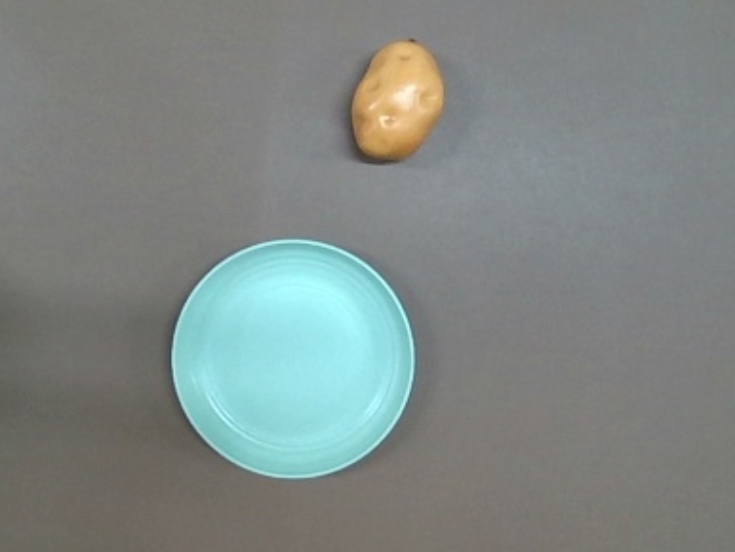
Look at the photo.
**Question:** Any idea how far the point at x=248, y=187 is from the potato at x=395, y=101 in cm?
**Answer:** 14.2

**Question:** Any idea how far the point at x=122, y=335 is from the point at x=558, y=372 in cm?
**Answer:** 37.1

**Question:** Any idea how far the point at x=145, y=90 is from the point at x=389, y=94 in cm?
**Answer:** 20.2

